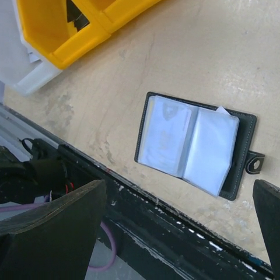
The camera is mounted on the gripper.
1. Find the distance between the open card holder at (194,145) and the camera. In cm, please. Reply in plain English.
Its depth is about 31.0 centimetres.
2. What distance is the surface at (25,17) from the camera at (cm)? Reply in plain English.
Approximately 41.3 centimetres.
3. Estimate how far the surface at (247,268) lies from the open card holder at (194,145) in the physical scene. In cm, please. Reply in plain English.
It's about 15.9 centimetres.
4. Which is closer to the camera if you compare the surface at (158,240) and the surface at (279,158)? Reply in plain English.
The surface at (279,158) is the nearer one.
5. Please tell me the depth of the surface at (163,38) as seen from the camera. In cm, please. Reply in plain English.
The surface at (163,38) sits about 34.5 centimetres away.
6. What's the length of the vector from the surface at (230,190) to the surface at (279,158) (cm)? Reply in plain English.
That's roughly 6.7 centimetres.
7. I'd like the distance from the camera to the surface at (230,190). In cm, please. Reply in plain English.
About 28.6 centimetres from the camera.
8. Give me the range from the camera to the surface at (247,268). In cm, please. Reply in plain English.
I'd estimate 27.9 centimetres.
